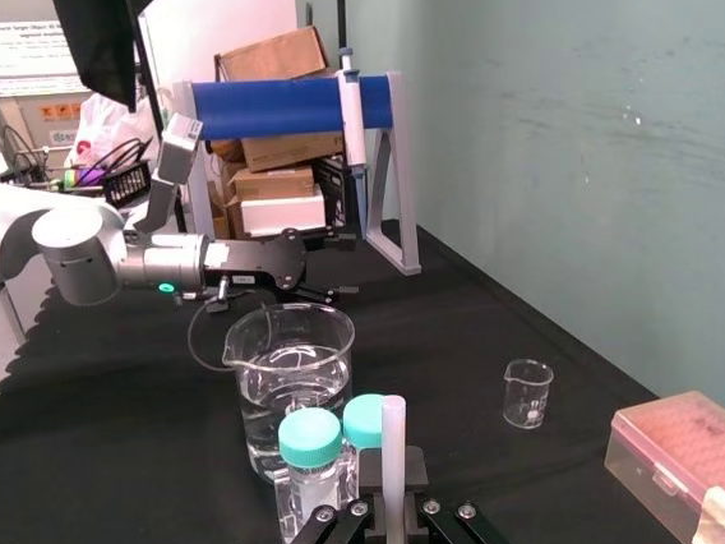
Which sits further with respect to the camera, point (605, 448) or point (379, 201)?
point (379, 201)

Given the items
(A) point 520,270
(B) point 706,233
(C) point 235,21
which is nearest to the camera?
(B) point 706,233

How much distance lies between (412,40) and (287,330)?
1249mm

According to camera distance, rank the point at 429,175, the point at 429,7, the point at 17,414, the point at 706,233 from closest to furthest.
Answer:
1. the point at 17,414
2. the point at 706,233
3. the point at 429,7
4. the point at 429,175

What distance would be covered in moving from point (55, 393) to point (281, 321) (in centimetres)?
27.1

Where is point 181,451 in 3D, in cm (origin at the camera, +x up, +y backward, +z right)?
(-15.3, -42.4, -15.4)

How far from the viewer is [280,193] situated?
189.6cm

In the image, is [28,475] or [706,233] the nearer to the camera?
[28,475]

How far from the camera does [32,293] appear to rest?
1.42 m

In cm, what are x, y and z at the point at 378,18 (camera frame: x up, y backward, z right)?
(81.4, -162.1, 5.1)

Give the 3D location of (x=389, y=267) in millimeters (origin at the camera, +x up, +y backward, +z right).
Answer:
(7, -766, 42)

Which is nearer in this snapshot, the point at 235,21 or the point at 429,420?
the point at 429,420

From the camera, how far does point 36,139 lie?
1.68 m

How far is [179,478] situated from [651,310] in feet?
2.44

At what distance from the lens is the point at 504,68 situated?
1.06m

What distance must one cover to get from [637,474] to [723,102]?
0.53m

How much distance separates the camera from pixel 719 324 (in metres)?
0.70

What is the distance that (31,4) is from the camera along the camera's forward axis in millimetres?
2324

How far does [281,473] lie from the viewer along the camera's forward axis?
29.3cm

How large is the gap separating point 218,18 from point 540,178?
79.79 inches

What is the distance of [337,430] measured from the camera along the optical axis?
26.9cm

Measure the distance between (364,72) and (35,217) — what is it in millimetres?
1510

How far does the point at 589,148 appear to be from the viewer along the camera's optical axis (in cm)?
87.5
